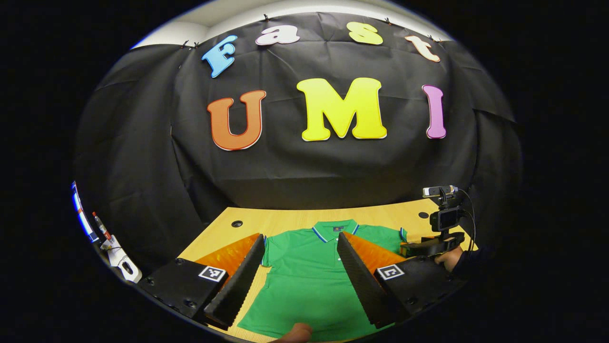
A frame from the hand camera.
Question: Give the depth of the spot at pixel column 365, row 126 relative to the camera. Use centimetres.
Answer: Its depth is about 53 centimetres.

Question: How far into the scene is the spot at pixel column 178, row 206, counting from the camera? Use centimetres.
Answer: 61 centimetres.

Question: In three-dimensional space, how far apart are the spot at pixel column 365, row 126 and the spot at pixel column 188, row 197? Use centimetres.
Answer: About 96 centimetres apart.

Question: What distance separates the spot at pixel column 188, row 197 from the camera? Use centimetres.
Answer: Around 67 centimetres.

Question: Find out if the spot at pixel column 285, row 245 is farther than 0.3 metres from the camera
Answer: yes

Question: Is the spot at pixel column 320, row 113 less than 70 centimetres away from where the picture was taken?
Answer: yes

